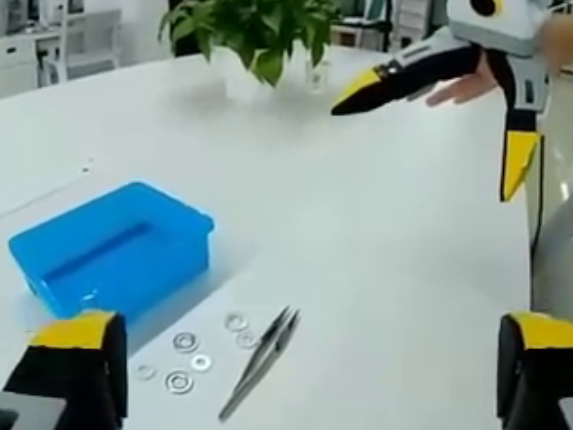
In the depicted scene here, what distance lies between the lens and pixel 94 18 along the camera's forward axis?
2.11 meters

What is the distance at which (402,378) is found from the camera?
0.27 m

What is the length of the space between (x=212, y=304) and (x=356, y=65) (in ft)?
4.09

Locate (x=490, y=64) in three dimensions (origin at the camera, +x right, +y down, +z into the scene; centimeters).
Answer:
(16.9, -11.9, 26.5)

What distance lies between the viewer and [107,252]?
1.193ft

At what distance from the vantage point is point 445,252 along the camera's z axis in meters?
0.40

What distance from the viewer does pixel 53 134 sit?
0.62 meters

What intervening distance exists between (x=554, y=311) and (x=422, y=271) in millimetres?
160

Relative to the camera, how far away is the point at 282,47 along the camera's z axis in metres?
0.71

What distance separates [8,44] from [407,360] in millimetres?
2761

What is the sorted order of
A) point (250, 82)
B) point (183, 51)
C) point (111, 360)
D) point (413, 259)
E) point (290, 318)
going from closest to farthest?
point (111, 360)
point (290, 318)
point (413, 259)
point (250, 82)
point (183, 51)

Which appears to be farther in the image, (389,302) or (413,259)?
(413,259)

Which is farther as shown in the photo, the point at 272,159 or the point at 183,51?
the point at 183,51

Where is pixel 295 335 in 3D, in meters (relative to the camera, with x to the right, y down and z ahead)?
(0.006, 0.099, 0.304)

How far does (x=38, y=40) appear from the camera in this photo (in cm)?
211.5

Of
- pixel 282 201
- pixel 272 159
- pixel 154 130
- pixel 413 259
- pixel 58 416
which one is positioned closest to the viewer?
pixel 58 416

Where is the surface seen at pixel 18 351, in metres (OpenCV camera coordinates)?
(-0.217, 0.122, 0.244)

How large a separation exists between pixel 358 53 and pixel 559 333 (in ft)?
5.66

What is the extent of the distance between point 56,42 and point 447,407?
9.890 feet

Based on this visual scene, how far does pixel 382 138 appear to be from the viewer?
0.70m

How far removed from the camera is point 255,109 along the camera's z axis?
805mm

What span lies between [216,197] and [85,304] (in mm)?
259

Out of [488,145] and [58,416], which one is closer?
[58,416]
